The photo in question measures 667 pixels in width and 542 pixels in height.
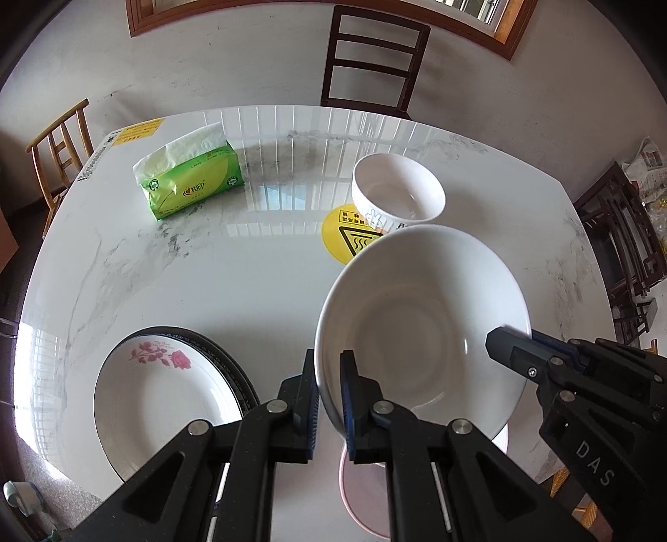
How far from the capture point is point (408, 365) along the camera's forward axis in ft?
0.481

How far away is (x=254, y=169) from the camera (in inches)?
13.36

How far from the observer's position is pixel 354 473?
0.680 feet

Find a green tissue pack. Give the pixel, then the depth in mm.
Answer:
(191, 179), 263 mm

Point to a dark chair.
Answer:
[371,67]

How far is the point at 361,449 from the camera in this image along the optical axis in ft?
0.208

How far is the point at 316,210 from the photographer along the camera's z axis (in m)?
0.321

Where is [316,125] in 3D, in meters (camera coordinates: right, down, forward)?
(-0.022, -0.298, 0.400)

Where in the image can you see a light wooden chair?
[62,146]

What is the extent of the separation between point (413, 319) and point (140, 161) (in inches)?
14.00

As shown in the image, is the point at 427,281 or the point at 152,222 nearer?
the point at 427,281

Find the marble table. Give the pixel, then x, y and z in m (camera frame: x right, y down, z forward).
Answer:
(233,284), at (-0.105, -0.005, 0.269)

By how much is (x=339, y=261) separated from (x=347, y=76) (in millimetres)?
944

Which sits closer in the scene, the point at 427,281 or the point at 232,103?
the point at 427,281

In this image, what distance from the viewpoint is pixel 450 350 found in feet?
0.478

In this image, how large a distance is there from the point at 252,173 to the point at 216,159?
2.99 inches

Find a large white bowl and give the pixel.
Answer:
[421,325]

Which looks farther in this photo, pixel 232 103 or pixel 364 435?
pixel 232 103

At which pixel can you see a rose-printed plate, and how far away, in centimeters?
(162, 400), 19.8 centimeters

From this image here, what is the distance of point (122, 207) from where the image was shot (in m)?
0.294

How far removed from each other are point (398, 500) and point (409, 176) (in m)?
0.344

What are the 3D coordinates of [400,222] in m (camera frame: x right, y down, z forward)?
(0.075, -0.069, 0.253)

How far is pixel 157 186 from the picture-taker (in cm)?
25.3
